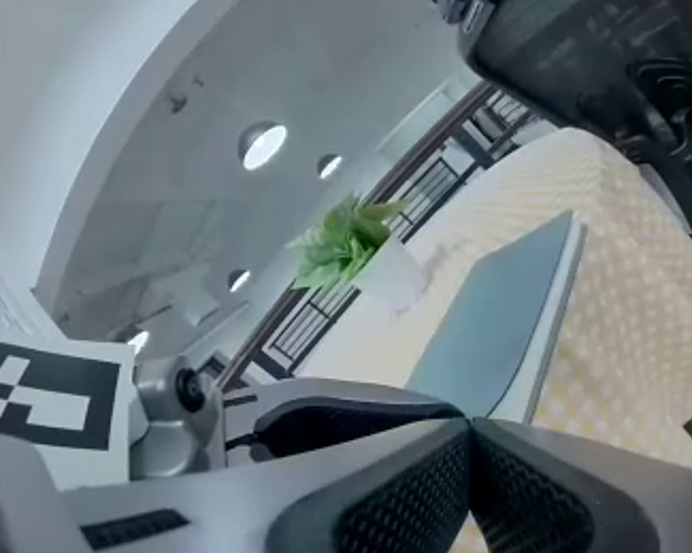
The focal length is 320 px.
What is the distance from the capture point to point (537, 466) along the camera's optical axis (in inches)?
2.49

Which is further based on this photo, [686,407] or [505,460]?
[686,407]

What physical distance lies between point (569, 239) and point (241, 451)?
238 mm

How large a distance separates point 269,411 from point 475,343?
149mm

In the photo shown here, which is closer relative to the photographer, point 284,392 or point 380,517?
point 380,517

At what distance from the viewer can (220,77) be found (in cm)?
319.8

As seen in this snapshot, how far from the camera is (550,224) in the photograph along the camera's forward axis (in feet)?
0.760

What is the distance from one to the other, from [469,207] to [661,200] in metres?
0.398

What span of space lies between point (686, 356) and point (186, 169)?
14.763ft

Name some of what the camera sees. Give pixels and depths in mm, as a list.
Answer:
- notebook (507, 320): 203 mm

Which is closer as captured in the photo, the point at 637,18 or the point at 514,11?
the point at 637,18

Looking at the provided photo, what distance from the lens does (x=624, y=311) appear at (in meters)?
0.208

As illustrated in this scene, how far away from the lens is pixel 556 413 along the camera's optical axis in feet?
0.580

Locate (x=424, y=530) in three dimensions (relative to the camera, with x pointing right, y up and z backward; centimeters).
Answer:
(1.6, -7.3, -7.8)

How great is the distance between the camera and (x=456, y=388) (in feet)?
0.669

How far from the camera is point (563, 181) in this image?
0.308 meters

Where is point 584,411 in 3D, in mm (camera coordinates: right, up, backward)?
(160, -102, -175)

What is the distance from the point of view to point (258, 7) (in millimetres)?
2740
